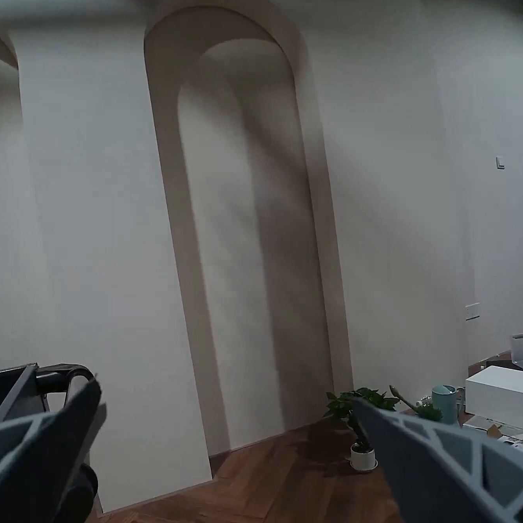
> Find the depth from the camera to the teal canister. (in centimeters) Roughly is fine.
165
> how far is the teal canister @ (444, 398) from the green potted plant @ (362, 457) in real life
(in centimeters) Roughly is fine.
49
